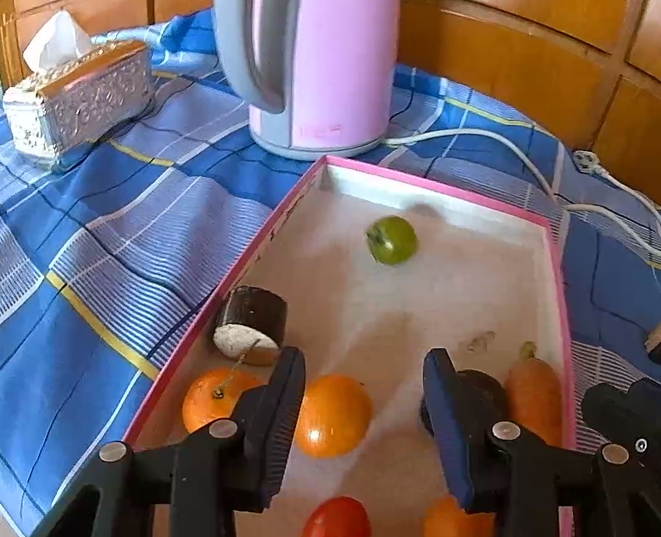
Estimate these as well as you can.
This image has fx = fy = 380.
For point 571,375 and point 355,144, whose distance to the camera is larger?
point 355,144
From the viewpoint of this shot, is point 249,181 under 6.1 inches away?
no
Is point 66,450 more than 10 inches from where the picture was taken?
no
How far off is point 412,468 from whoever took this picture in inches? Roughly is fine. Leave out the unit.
6
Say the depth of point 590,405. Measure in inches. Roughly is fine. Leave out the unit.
5
